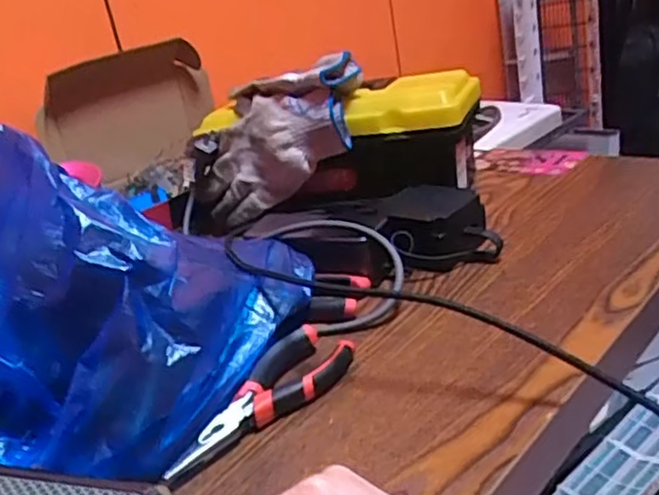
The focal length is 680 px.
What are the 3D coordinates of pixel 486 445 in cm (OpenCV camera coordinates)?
(8.9, 11.3, 40.0)

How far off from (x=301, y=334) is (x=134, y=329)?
14.9 centimetres

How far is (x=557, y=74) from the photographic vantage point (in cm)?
136.0

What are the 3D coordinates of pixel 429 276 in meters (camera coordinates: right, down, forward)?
(0.084, 0.025, 0.585)

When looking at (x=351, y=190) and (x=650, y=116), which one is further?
(x=650, y=116)

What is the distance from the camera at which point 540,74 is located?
135.0 cm

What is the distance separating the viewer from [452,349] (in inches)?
19.24

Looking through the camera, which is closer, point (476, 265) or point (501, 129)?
point (476, 265)

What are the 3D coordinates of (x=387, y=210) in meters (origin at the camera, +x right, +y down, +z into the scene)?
(0.050, -0.032, 0.602)

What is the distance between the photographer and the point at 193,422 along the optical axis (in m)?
0.430

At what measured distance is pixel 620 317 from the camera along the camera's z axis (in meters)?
0.486

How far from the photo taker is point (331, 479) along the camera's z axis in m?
0.302

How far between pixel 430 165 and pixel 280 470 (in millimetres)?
383

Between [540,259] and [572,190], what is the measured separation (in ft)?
0.501

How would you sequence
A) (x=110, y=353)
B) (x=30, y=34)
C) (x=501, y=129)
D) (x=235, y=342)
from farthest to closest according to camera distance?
(x=501, y=129) > (x=30, y=34) > (x=235, y=342) > (x=110, y=353)

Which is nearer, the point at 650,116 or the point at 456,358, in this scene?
the point at 456,358

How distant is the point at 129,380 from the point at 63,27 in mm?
653

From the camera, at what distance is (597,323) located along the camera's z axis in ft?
1.585

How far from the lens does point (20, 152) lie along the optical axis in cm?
43.1

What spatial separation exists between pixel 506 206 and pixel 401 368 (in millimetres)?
270

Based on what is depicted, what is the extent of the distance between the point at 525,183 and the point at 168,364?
1.546 ft

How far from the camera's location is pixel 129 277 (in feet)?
1.292

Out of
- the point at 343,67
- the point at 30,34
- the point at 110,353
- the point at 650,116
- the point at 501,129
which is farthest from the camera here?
the point at 650,116
